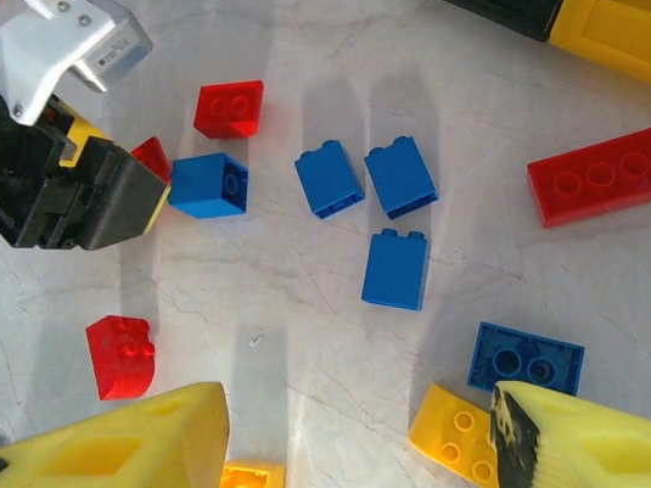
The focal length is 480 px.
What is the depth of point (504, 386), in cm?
8.6
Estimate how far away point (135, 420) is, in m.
0.074
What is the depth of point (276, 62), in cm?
34.8
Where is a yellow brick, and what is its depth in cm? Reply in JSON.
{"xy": [449, 431], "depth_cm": 22.9}
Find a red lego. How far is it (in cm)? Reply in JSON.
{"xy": [626, 170], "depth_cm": 23.5}
